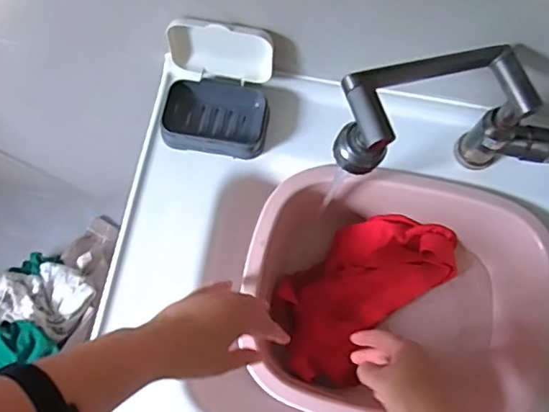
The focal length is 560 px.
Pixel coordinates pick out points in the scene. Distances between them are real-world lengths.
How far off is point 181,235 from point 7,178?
2.901 ft

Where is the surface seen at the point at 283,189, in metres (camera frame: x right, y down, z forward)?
(0.010, -0.019, 0.671)

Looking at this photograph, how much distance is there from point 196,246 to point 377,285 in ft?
0.810

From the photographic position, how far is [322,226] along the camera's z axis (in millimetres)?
761

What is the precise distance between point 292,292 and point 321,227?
100 mm

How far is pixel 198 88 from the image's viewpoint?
699 millimetres

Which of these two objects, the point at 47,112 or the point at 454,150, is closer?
the point at 454,150

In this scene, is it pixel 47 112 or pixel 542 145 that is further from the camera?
pixel 47 112

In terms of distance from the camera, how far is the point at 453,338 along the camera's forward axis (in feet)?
2.371

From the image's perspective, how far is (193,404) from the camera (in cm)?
60.4

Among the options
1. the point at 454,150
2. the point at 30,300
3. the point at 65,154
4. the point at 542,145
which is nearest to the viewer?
the point at 542,145

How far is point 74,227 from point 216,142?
36.21 inches

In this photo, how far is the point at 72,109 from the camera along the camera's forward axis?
1.349 meters

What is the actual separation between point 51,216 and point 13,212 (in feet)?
0.291

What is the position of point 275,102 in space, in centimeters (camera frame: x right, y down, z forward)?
(0.1, -12.8, 69.9)

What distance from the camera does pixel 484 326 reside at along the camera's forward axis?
2.413 ft

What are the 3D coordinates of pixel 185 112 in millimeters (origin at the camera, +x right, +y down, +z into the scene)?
(-109, -114, 692)

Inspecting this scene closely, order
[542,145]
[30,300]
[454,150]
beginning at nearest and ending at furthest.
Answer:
[542,145]
[454,150]
[30,300]

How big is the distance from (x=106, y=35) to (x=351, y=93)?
3.129 feet

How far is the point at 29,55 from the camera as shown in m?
1.233

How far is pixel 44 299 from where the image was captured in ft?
4.076

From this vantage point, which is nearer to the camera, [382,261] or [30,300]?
[382,261]

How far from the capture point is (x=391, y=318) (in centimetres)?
73.8
